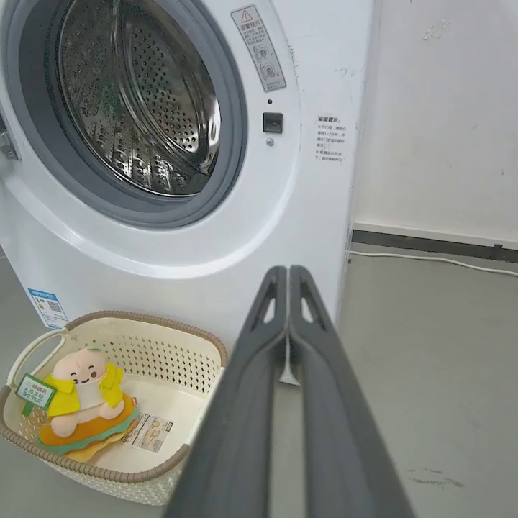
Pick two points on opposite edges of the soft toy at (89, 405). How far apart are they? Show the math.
Actual size ≈ 12.6 cm
Edges: (51, 401), (136, 410)
Size in pixels = √((136 − 51)² + (410 − 401)²) = 85 px
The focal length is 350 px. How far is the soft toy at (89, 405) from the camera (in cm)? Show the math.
Depth = focal length × actual size / size in pixels = 350 × 12.6 / 85 = 51.9 cm
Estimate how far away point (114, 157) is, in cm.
58.6
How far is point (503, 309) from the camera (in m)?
0.814
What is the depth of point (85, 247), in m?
0.575
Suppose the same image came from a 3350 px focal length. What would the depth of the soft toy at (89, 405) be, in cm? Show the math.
Depth = focal length × actual size / size in pixels = 3350 × 12.6 / 85 = 496.6 cm
